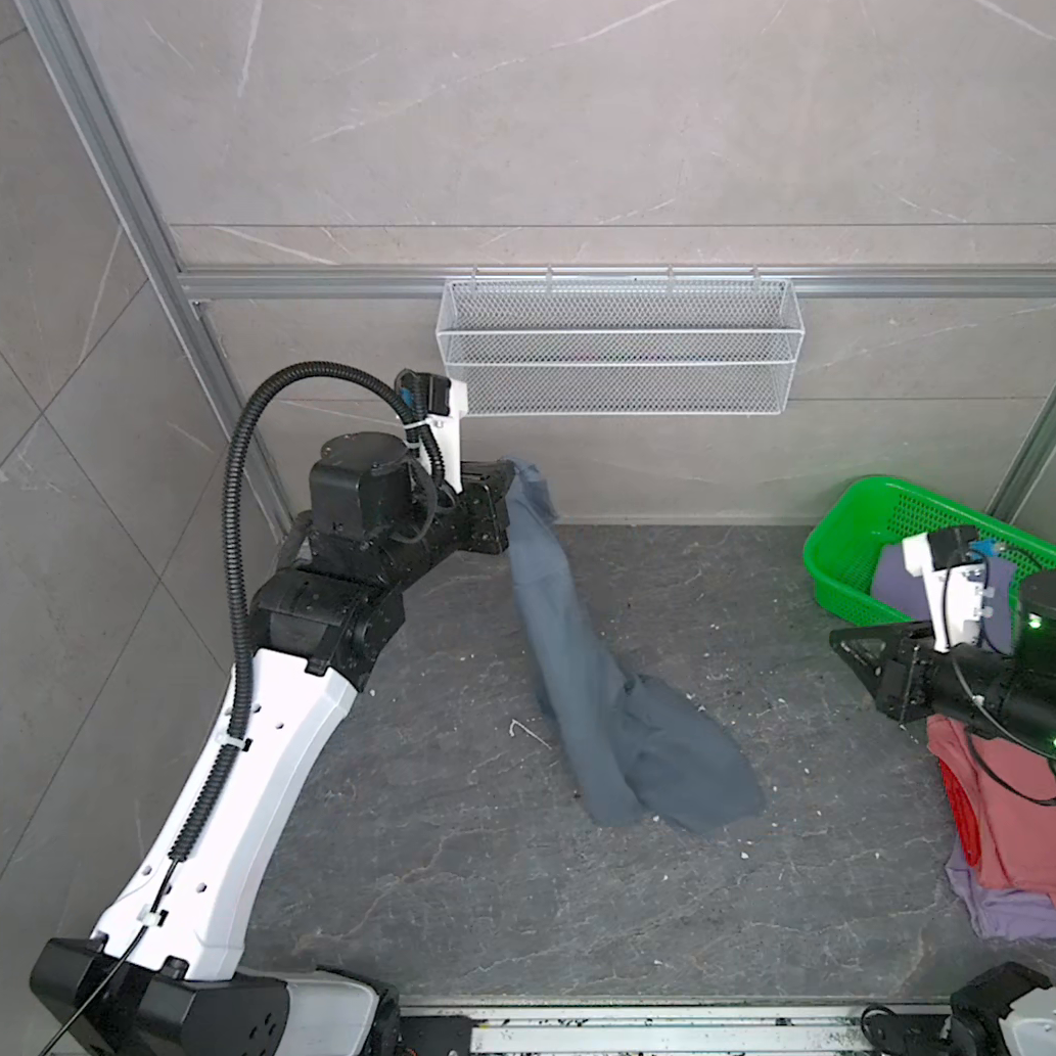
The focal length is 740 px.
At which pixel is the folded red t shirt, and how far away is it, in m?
(958, 792), 0.888 m
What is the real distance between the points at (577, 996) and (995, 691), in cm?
54.8
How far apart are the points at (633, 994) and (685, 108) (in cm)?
94.7
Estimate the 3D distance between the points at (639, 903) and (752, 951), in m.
0.133
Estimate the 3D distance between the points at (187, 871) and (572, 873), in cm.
53.7
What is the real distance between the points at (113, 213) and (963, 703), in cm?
101.0
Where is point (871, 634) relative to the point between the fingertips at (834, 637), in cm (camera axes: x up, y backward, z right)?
0.6, 5.4, 1.3
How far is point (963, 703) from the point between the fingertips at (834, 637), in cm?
13.6
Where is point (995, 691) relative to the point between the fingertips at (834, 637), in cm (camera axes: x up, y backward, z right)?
-3.0, 12.3, 7.6
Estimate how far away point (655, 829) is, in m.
0.905
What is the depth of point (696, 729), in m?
0.974
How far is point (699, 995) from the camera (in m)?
0.798
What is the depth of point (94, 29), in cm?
74.3
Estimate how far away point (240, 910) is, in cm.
42.2
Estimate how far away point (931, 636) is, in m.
0.550
